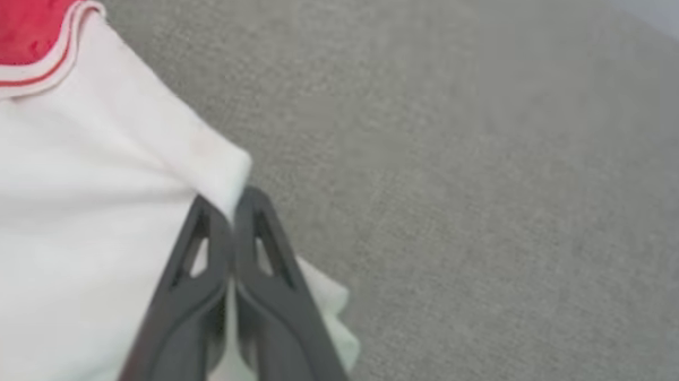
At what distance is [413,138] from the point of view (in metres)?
0.270

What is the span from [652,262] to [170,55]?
25.1cm

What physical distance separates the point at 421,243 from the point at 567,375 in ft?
0.282

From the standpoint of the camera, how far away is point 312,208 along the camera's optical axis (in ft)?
0.796

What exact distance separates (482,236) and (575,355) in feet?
0.215

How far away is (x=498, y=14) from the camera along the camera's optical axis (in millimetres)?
315

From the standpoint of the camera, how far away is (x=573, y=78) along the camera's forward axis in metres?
0.319

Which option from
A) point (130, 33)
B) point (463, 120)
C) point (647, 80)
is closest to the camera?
point (130, 33)

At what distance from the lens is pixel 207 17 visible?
0.250 metres

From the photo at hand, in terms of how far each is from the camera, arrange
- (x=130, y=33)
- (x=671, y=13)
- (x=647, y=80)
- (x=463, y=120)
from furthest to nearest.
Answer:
1. (x=671, y=13)
2. (x=647, y=80)
3. (x=463, y=120)
4. (x=130, y=33)

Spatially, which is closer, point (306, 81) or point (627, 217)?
point (306, 81)

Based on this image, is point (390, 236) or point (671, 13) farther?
point (671, 13)

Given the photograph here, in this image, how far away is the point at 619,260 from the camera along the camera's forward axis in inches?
11.52

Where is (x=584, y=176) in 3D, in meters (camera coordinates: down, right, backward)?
(-0.007, 0.118, -0.299)

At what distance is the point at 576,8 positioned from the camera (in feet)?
1.120

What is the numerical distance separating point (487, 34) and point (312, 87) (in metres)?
0.106

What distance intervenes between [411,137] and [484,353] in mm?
100

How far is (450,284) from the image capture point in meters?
0.257

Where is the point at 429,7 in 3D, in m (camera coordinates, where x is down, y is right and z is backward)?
(-0.096, 0.046, -0.299)

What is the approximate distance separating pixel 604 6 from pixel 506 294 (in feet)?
0.644

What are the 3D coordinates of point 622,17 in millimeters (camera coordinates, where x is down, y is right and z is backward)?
(-103, 164, -357)

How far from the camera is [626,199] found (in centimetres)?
30.5
